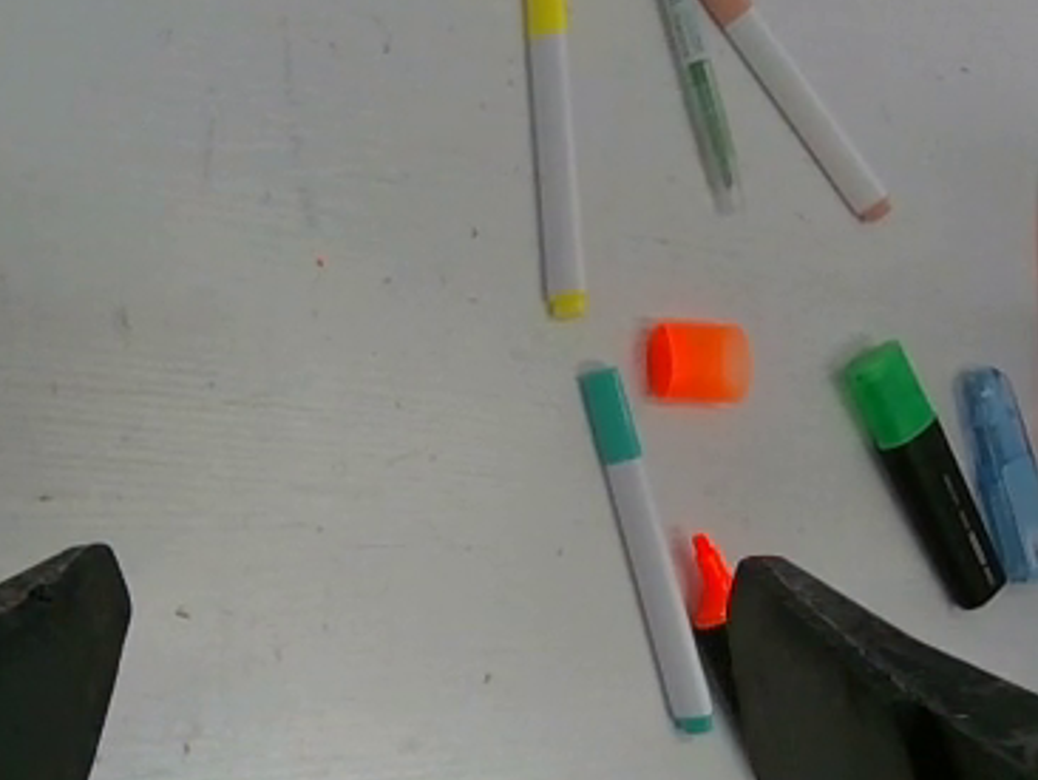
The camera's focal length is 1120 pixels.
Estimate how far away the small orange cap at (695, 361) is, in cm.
39.5
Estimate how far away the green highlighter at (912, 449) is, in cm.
43.0
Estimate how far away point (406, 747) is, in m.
0.327
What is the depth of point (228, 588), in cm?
30.9
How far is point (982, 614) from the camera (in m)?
0.431
